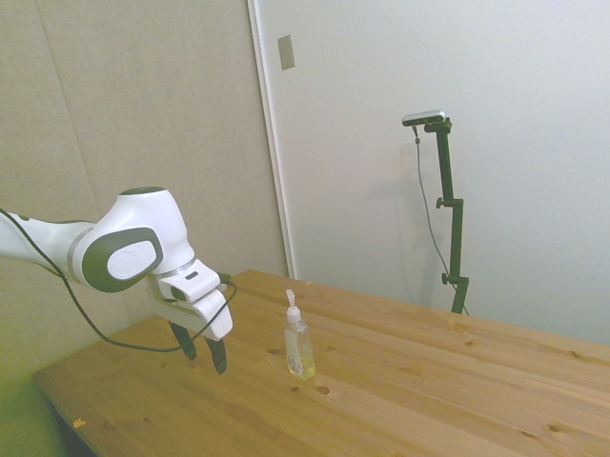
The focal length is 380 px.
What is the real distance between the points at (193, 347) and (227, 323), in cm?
17.0
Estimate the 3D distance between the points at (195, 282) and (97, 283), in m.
0.138
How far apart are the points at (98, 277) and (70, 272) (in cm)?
6.9
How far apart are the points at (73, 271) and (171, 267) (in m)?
0.132
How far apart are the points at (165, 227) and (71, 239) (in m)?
0.128
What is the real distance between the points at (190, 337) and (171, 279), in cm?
18.3
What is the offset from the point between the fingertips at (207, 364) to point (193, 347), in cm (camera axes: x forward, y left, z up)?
2.2, 3.2, 2.4
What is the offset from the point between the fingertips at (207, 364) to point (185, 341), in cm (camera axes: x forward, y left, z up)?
0.6, 4.3, 4.2
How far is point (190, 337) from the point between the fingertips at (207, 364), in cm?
6.1
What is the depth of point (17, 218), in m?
0.524
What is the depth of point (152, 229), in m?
0.557
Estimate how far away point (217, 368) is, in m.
0.672
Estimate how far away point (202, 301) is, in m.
0.592
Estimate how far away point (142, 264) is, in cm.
54.1
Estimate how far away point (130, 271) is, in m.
0.528
